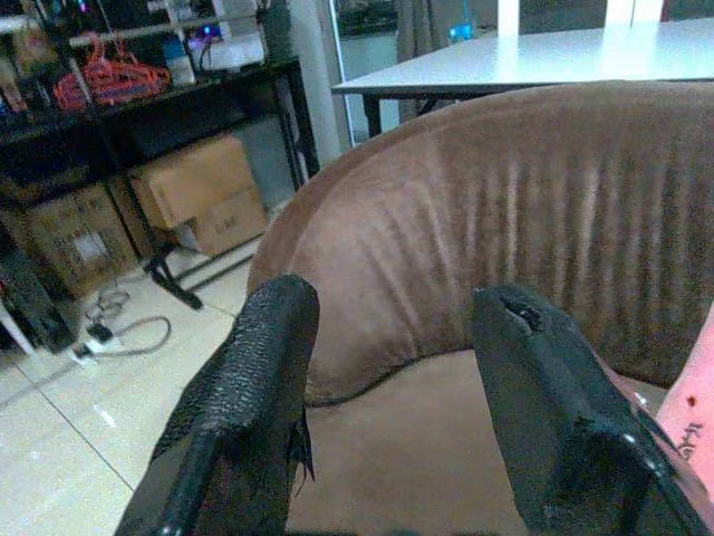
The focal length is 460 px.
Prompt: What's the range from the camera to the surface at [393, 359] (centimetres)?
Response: 72.1

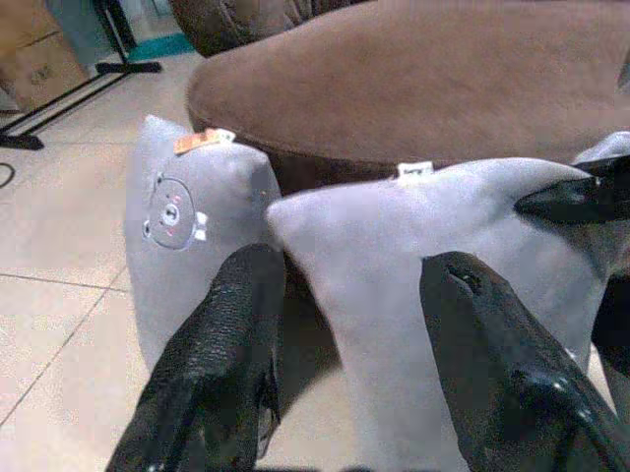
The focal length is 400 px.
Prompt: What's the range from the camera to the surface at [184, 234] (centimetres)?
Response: 40.4

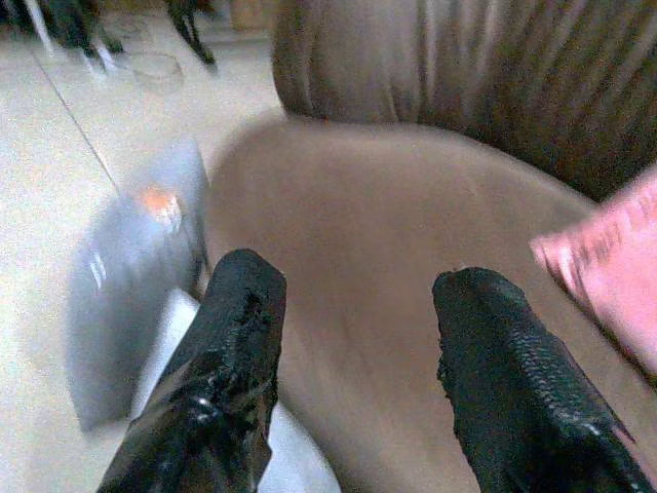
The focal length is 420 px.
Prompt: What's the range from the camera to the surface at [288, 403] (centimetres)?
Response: 36.4

